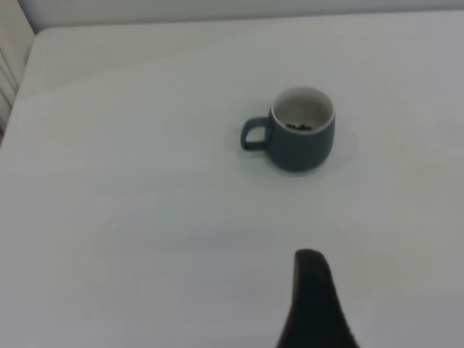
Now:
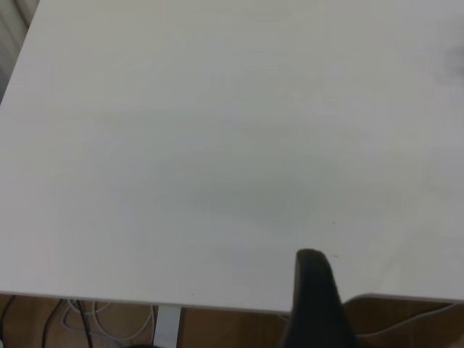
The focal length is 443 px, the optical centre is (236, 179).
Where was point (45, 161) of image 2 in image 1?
[24, 270]
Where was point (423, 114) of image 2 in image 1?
[375, 187]
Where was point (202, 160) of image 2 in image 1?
[176, 252]
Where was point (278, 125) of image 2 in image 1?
[244, 210]
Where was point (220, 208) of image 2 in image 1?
[197, 299]
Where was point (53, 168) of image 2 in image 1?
[32, 277]
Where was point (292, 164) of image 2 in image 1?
[261, 247]
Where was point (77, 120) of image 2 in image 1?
[53, 226]
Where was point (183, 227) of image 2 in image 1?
[163, 322]
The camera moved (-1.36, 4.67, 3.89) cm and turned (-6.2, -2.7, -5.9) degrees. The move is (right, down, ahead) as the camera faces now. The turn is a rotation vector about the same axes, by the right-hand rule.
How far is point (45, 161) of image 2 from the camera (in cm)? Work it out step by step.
Same point in image 1: (24, 270)
Lens distortion: small
Without the rotation = (24, 270) rotated by (6.2, 2.7, 5.9) degrees = (46, 199)
Disparity in y = 199 − 161 = 38 px
Pixels from centre = 199 − 179 = 20 px
Depth = (focal length × move down − pixels from centre × move ahead) ÷ disparity = (443 × 4.67 − 20 × 3.89) ÷ 38 = (2068.81 − 77.8) ÷ 38 = 1991.01 ÷ 38 = 52.4 cm
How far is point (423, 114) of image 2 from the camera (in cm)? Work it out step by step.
Same point in image 1: (375, 187)
Lens distortion: small
Without the rotation = (375, 187) rotated by (6.2, 2.7, 5.9) degrees = (399, 154)
Disparity in y = 154 − 114 = 40 px
Pixels from centre = 154 − 179 = -25 px
Depth = (focal length × move down − pixels from centre × move ahead) ÷ disparity = (443 × 4.67 − (-25) × 3.89) ÷ 40 = (2068.81 − (-97.25)) ÷ 40 = 2166.06 ÷ 40 = 54.2 cm
